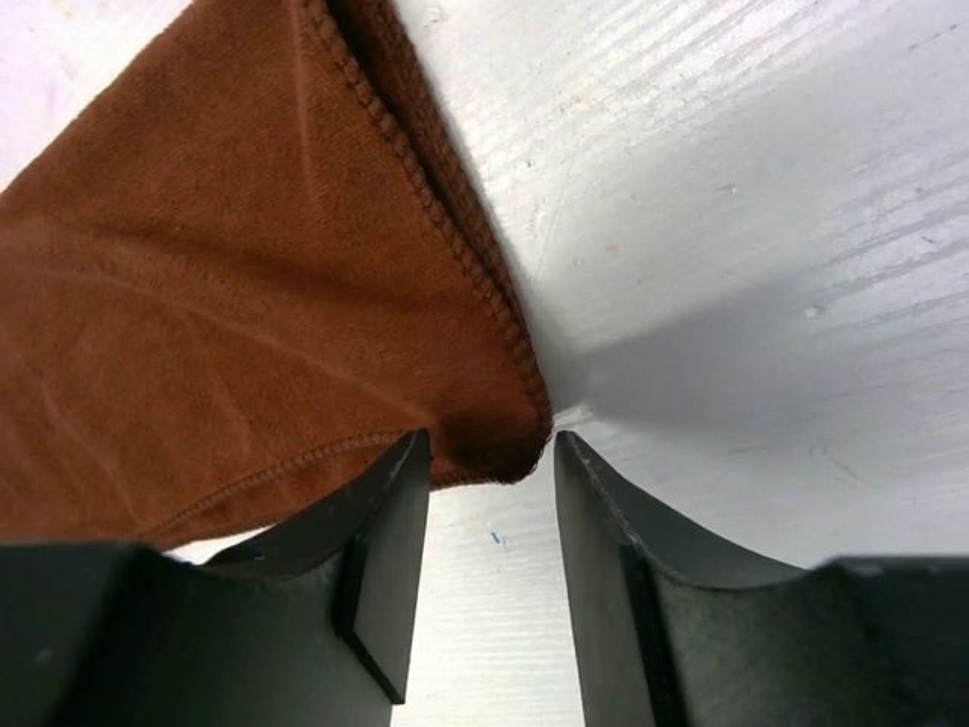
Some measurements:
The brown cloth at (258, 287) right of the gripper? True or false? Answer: false
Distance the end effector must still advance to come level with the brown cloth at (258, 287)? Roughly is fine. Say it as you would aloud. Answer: forty-six millimetres
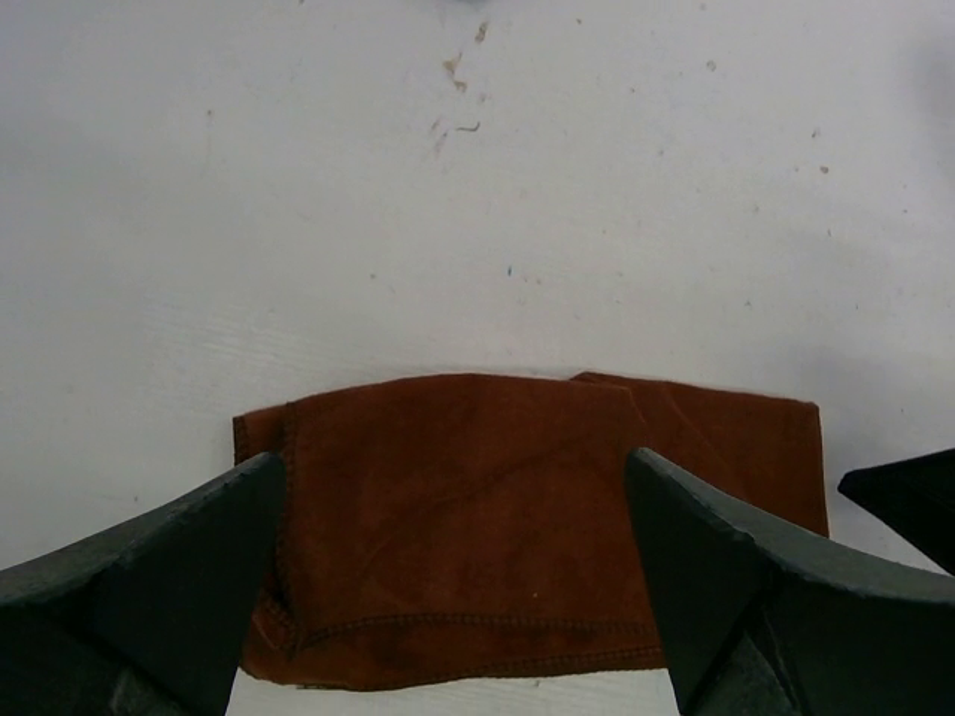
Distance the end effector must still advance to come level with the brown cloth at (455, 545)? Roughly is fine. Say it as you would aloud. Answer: forty-seven millimetres
